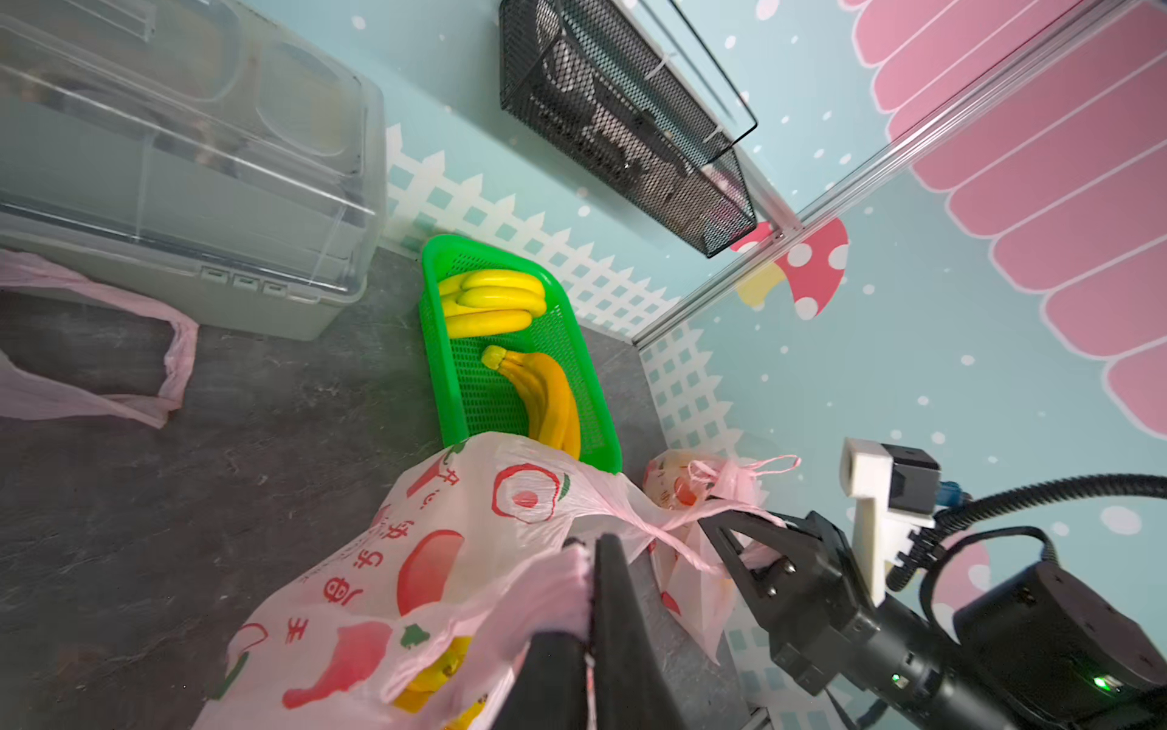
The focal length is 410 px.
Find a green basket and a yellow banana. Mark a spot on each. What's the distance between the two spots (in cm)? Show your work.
Green basket: at (480, 404), depth: about 59.5 cm
Yellow banana: at (488, 297), depth: about 58.2 cm
Gap in the image plane: about 14.4 cm
Depth gap = 59.5 - 58.2 = 1.3 cm
Straight-line distance = sqrt(gap in the image plane^2 + depth gap^2) = sqrt(14.4^2 + 1.3^2) = 14.5 cm
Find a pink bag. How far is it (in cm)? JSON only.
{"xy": [682, 475], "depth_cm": 68.3}
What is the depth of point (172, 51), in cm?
28.3
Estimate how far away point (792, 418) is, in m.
0.791
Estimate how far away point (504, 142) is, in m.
0.579
